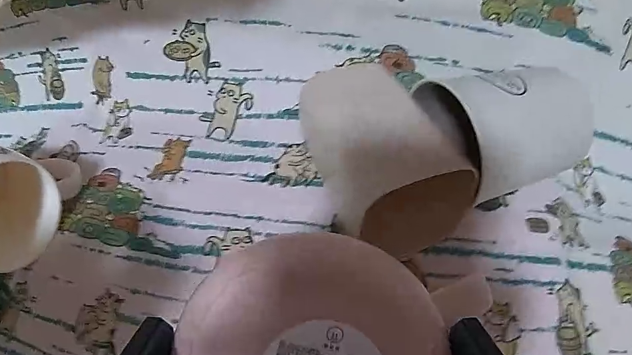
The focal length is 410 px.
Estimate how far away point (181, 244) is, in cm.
24.5
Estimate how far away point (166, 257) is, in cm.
24.0
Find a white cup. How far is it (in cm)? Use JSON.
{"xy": [524, 123], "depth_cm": 20.3}
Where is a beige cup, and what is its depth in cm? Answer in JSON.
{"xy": [398, 181], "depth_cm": 18.3}
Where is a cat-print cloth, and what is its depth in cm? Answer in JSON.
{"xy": [162, 61], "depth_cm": 30.1}
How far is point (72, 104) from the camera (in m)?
0.330
